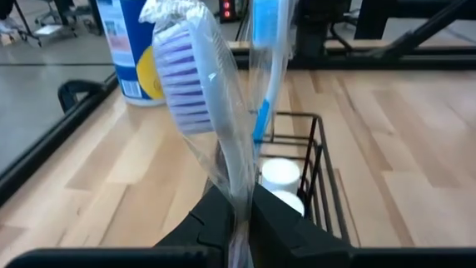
The camera sees the white-capped blue bottle near 127,32 at a depth of 392 millimeters.
A gripper closing on the white cap near 280,171 needs an opening of about 24 millimeters.
